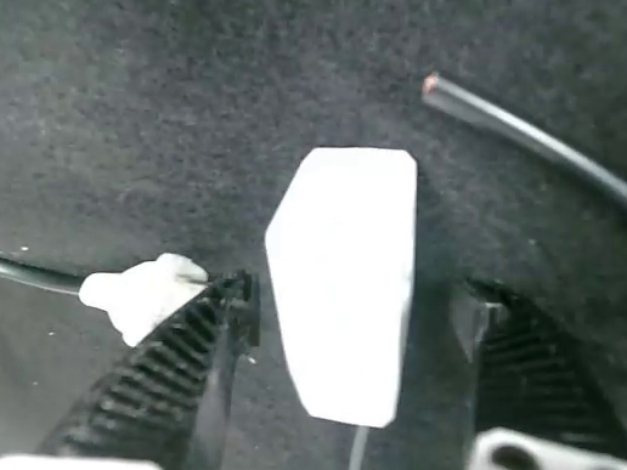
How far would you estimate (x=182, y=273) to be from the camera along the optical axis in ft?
0.482

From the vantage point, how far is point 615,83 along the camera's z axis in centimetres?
8.7

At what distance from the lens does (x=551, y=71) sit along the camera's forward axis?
9.0cm

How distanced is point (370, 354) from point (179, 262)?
0.060m

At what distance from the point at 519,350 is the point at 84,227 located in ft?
0.384

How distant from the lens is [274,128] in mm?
115

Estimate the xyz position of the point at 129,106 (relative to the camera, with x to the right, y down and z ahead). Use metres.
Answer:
(-0.042, -0.029, 0.125)

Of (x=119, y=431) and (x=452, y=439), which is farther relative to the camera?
(x=452, y=439)

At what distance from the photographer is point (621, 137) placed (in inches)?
3.60

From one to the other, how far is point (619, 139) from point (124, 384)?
92mm

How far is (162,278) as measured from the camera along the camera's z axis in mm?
147

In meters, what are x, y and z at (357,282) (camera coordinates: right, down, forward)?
(0.008, 0.009, 0.105)

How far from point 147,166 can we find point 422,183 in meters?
0.067

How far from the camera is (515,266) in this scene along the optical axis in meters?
0.112

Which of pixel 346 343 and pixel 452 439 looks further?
pixel 452 439

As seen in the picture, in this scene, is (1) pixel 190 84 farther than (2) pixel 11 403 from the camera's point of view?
No

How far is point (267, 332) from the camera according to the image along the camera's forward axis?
0.150 meters
